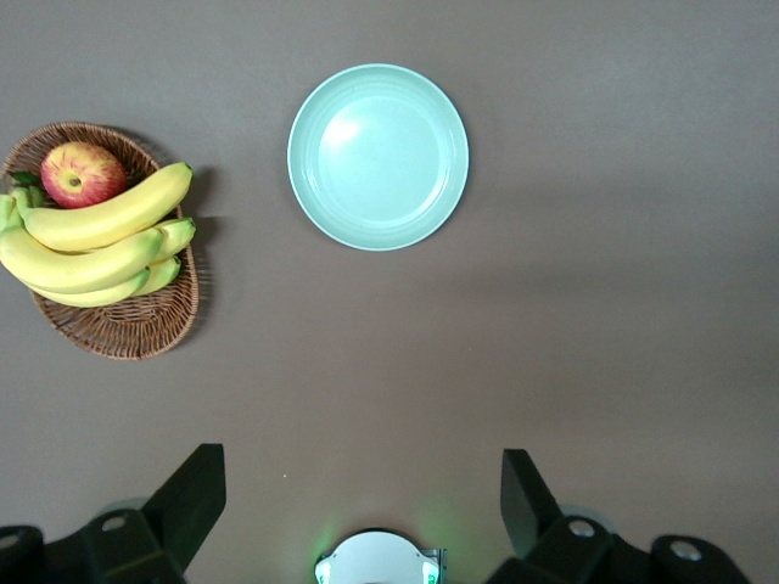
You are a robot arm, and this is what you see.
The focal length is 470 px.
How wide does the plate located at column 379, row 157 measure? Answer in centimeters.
20.0

